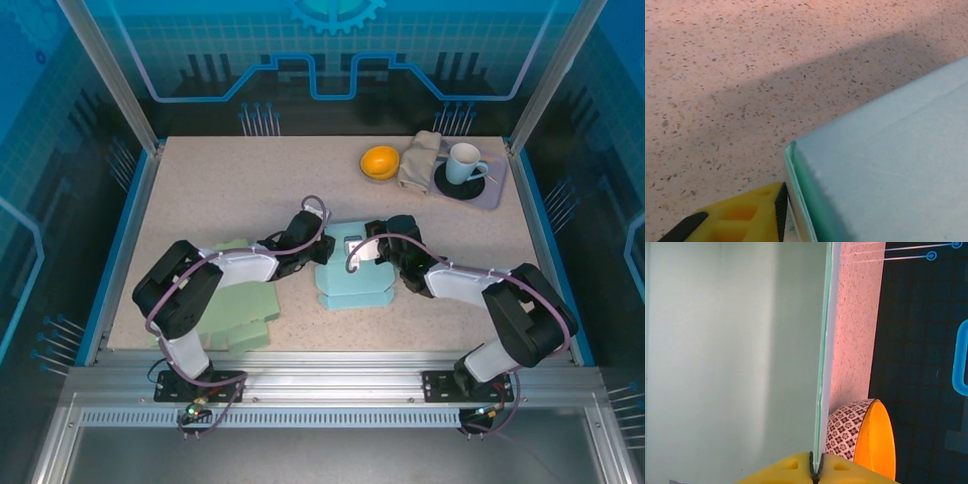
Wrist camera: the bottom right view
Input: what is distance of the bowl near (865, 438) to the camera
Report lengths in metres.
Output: approximately 0.274 metres
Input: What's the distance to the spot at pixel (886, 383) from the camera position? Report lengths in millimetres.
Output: approximately 495 millimetres
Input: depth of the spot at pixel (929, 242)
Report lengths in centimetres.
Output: approximately 47.5 centimetres
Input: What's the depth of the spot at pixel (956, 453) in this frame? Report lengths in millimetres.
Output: approximately 432 millimetres
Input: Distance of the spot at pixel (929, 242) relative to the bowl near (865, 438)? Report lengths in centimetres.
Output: approximately 39.3 centimetres
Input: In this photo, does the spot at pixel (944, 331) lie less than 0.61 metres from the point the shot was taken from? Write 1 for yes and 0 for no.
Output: 1
